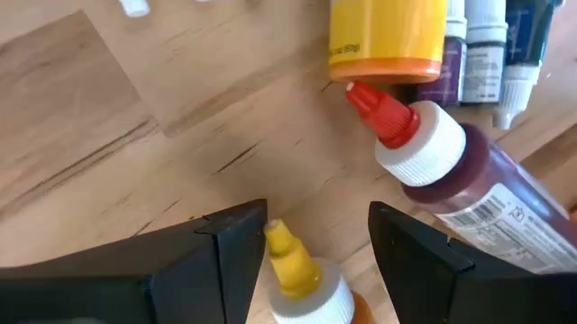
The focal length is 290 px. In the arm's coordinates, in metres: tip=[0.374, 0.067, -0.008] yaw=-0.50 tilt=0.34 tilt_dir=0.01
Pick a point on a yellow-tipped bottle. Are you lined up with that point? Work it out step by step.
Yellow-tipped bottle: at (296, 273)
Spot straight below the gripper: (318, 207)
Error right in the picture ≈ -0.014 m
Error up in the picture ≈ -0.016 m
Picture right, in the arm's axes = (cos(yaw), sin(yaw)) = (cos(-0.50), sin(-0.50)) = (0.878, -0.479)
Picture up, in the arm's axes = (-sin(yaw), cos(yaw)) = (0.479, 0.878)
Move = error right × picture right + error up × picture up = -0.014 × (0.878, -0.479) + (-0.016) × (0.479, 0.878) = (-0.020, -0.007) m
Goal = tip + move = (0.374, 0.067) + (-0.020, -0.007) = (0.354, 0.060) m
Length of the move = √((-0.020)² + (-0.007)²) = 0.021 m
Lined up (within 0.02 m)? 0.021 ≥ 0.02, so no
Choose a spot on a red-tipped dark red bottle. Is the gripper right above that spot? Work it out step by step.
Red-tipped dark red bottle: at (451, 162)
Spot straight below the gripper: (318, 207)
Error right in the picture ≈ 0.029 m
Error up in the picture ≈ 0.023 m
Picture right, in the arm's axes = (cos(yaw), sin(yaw)) = (cos(-0.50), sin(-0.50)) = (0.878, -0.479)
Picture up, in the arm's axes = (-sin(yaw), cos(yaw)) = (0.479, 0.878)
Move = error right × picture right + error up × picture up = 0.029 × (0.878, -0.479) + 0.023 × (0.479, 0.878) = (0.036, 0.006) m
Goal = tip + move = (0.374, 0.067) + (0.036, 0.006) = (0.410, 0.073) m
Length of the move = √(0.036² + 0.006²) = 0.036 m
Lined up (within 0.02 m)? 0.036 ≥ 0.02, so no
